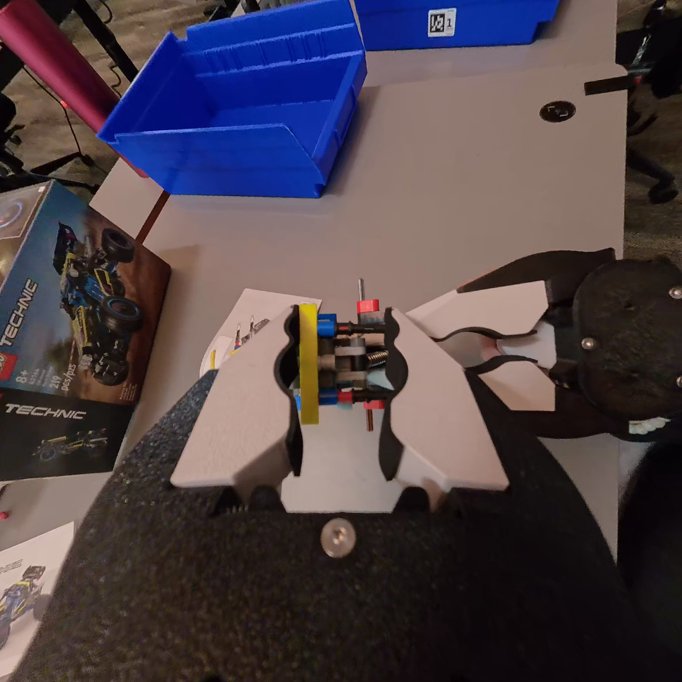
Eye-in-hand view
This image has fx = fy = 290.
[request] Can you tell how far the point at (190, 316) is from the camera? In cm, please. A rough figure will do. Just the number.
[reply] 36
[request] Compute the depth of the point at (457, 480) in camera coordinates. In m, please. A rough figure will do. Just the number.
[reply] 0.06
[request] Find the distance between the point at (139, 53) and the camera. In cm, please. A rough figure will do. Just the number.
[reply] 245
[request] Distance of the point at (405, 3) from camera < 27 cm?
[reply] No.
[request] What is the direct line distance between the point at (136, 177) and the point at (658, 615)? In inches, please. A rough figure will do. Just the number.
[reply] 31
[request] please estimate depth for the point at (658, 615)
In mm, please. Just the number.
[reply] 174
